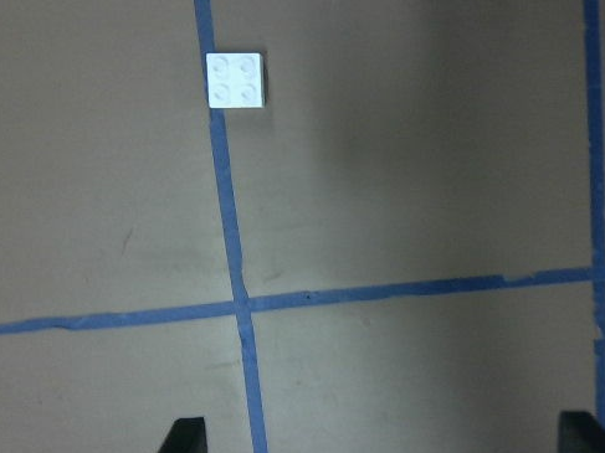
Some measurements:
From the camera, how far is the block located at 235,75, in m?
The distance between the lens and the block located at 235,75 is 0.345m.
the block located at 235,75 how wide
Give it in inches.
Edge to edge, the block located at 235,75 spans 1.3in.
